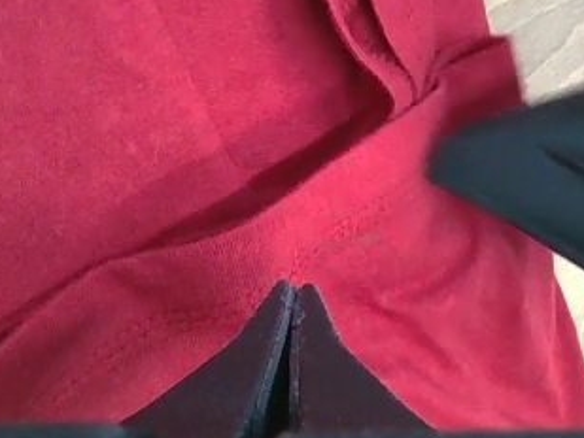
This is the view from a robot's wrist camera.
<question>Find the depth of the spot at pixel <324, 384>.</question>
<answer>The depth is 9.2 cm.</answer>
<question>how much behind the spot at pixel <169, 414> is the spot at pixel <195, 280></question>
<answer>The gap is 9.8 cm.</answer>
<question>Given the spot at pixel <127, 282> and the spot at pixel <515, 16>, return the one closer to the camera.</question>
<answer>The spot at pixel <127, 282>, it seems.</answer>
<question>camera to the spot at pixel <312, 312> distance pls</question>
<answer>Close to 12.5 cm.</answer>
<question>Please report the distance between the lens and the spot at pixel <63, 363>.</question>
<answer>16.5 cm.</answer>
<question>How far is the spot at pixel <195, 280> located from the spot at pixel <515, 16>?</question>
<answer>My estimate is 17.2 cm.</answer>
